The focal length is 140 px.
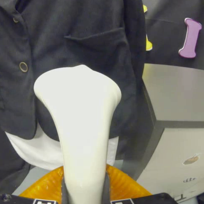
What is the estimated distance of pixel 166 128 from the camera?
0.175 m

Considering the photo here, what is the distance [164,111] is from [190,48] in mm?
712

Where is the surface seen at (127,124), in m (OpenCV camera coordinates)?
(0.057, 0.057, 0.296)

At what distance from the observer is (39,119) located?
0.264 metres

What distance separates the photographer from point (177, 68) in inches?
14.99

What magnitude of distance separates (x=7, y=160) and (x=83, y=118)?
124.2 centimetres

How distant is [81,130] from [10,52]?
0.229 meters

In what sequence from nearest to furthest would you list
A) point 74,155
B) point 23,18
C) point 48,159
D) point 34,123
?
point 74,155 → point 23,18 → point 34,123 → point 48,159

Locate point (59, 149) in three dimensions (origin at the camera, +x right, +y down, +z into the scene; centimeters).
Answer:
(-10.9, 14.0, 31.7)

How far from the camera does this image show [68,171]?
0.099 metres

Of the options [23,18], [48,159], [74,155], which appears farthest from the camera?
[48,159]

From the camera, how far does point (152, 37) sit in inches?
23.16

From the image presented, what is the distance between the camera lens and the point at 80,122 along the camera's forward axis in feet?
0.385

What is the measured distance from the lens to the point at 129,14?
0.200 meters

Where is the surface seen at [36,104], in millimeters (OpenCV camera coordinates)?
(-130, 4, 249)

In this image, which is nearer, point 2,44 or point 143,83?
point 2,44

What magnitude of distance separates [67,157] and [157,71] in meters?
0.352

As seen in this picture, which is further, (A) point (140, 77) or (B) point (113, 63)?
(A) point (140, 77)

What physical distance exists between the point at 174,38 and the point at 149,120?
25.82 inches

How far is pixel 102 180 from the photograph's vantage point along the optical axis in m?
0.098

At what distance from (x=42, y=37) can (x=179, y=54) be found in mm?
722

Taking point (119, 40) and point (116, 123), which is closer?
point (119, 40)

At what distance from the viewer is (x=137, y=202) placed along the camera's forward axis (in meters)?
0.059
